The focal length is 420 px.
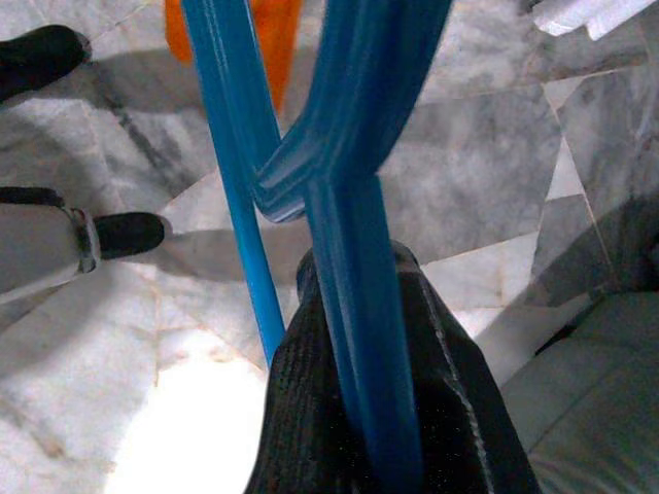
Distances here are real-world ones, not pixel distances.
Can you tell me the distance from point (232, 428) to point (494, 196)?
0.659 m

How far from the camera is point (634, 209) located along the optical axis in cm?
93.5

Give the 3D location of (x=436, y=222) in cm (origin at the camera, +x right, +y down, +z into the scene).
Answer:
(20.2, -3.8, 80.5)

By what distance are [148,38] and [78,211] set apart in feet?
1.334

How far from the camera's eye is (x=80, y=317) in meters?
0.638

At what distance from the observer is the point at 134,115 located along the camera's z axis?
64.6cm

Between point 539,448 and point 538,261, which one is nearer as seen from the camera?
point 539,448

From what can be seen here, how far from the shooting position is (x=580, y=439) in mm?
590

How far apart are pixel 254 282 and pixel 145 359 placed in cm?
62.0

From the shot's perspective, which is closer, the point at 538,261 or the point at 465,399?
the point at 465,399

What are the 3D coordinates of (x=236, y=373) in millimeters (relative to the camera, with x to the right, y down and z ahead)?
(-161, 222, 708)

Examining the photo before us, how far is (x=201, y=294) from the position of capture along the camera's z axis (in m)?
0.685

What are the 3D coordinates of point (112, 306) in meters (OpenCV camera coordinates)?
(-0.341, 0.099, 0.649)

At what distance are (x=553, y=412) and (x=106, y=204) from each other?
78.6 centimetres

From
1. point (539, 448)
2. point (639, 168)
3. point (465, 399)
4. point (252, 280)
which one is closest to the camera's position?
point (465, 399)

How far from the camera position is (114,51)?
0.634m

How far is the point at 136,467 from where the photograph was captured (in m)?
0.672

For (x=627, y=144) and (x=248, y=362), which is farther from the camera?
(x=627, y=144)

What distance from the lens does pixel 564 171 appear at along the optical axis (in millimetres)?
881

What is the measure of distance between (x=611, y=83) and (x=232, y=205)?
1.054 metres

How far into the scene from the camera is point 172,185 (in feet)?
2.184

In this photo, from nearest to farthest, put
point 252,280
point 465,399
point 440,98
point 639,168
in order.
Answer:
point 465,399, point 252,280, point 440,98, point 639,168

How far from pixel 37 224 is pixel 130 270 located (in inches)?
14.82
